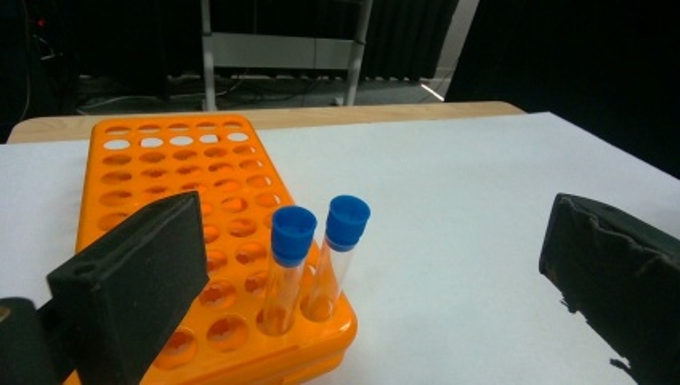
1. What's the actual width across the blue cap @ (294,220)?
around 1.4 centimeters
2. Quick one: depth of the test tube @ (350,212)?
around 13.9 centimeters
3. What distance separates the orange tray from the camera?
around 26.2 centimeters
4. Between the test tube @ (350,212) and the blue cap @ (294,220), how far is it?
around 2.4 centimeters
